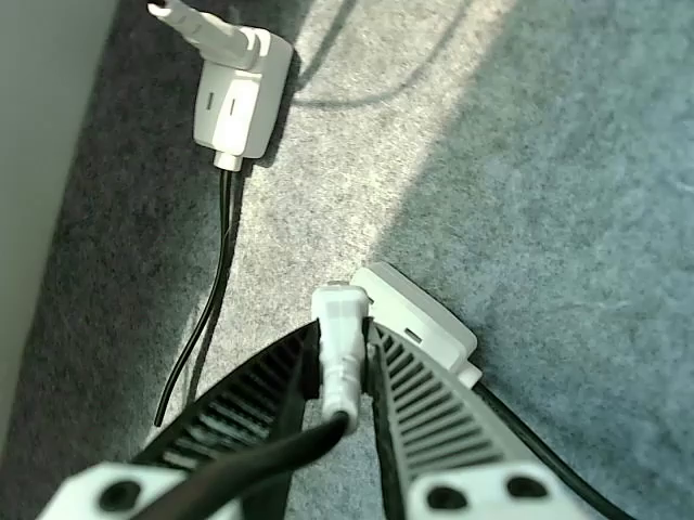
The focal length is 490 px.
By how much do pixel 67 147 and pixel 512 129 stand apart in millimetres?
221

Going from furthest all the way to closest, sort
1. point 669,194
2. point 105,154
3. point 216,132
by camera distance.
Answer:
point 105,154 → point 216,132 → point 669,194

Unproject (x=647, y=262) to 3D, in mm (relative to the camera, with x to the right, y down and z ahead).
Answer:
(94, 0, 154)

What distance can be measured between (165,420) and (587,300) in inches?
8.17

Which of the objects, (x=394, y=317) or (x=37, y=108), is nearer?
(x=394, y=317)

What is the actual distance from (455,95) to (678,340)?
0.352 feet

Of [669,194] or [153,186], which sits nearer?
[669,194]

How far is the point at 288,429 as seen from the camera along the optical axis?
0.326 feet

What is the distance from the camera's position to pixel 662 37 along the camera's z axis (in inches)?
5.80

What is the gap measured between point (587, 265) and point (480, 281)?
3.4 cm

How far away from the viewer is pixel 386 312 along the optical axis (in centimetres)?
17.1

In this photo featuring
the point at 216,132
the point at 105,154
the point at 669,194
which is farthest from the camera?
the point at 105,154

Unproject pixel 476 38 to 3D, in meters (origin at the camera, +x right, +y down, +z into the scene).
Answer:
(0.044, -0.077, 0.169)

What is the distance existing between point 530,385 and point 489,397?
0.015 meters

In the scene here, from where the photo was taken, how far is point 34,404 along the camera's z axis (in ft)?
0.988

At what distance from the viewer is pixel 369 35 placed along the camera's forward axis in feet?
0.607

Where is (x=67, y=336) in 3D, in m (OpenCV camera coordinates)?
(-0.158, 0.043, 0.279)

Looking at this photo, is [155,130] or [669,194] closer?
[669,194]

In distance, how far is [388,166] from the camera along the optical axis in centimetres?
18.6

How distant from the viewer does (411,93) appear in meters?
0.180

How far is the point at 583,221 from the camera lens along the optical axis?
0.526 ft

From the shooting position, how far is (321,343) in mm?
123

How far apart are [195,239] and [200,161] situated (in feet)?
0.119
